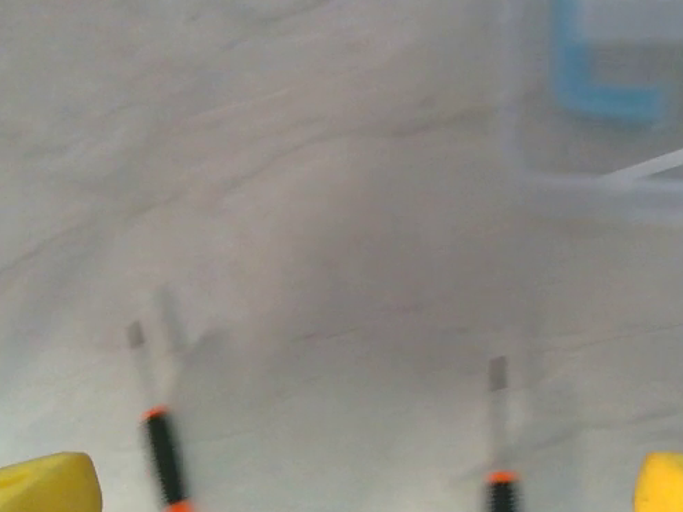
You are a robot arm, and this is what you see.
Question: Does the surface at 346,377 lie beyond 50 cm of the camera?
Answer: no

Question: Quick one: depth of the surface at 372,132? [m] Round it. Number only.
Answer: 0.31

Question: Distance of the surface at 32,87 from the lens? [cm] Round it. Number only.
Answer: 38

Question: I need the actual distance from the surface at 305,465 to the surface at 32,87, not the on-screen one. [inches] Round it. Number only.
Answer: 12

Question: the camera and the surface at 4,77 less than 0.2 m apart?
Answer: no

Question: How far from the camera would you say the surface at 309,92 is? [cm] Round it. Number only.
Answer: 33

